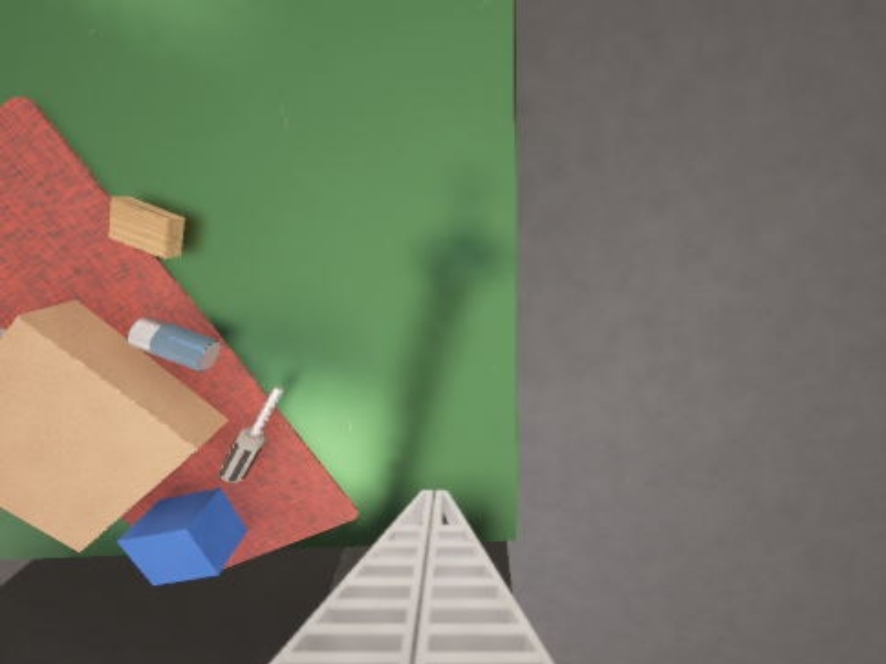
In end-effector terms, how much left/right and up/down until the tool tip points at the block at column 145, row 227?
1. left 0.204 m and up 0.063 m
2. left 0.204 m and down 0.063 m
3. right 0.204 m and down 0.063 m
4. right 0.204 m and up 0.063 m
=> 1
how far do I still have to push forward to be even with the box at column 86, row 423
1. 0.087 m
2. 0.030 m
3. 0.051 m
4. 0.146 m
=> 4
How far ahead, along the approach direction, is the block at column 145, row 227 from the gripper fingers?
1. 0.173 m
2. 0.084 m
=> 1
How far should I advance the hand so its fingertips are level with the block at column 185, row 536?
1. 0.139 m
2. 0.083 m
=> 1
